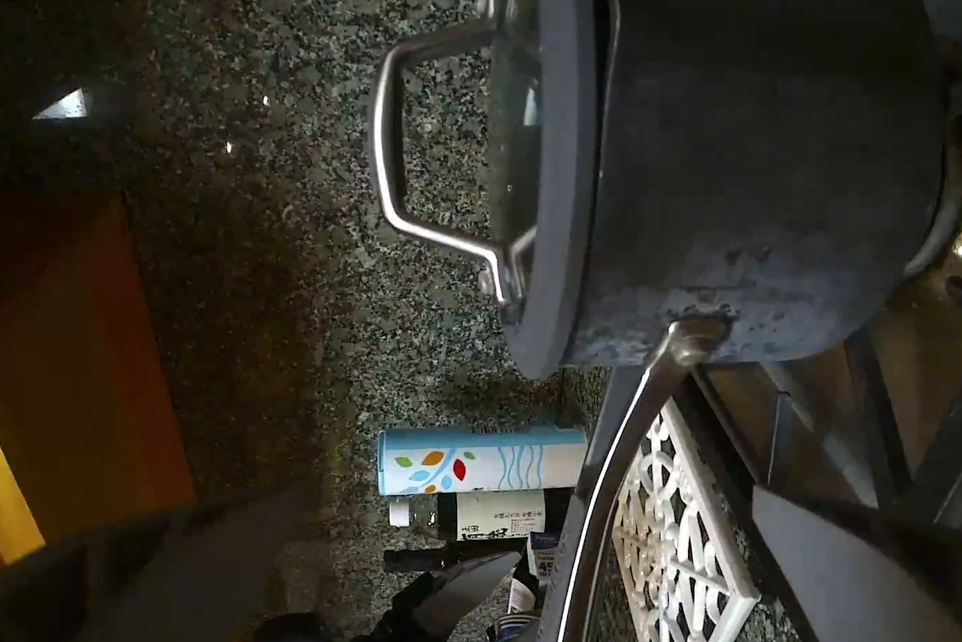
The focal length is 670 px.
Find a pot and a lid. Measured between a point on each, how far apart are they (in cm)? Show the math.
Pot: pixel (754, 132), depth ≈ 14.8 cm
Lid: pixel (556, 109), depth ≈ 14.8 cm
Gap across the image ≈ 4.5 cm
Depth gap = 14.8 - 14.8 = 0.0 cm
Total distance = sqrt(gap across the image^2 + depth gap^2) = sqrt(4.5^2 + 0.0^2) = 4.5 cm
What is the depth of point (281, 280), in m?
0.687
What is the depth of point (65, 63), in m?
0.547
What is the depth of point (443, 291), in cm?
72.0
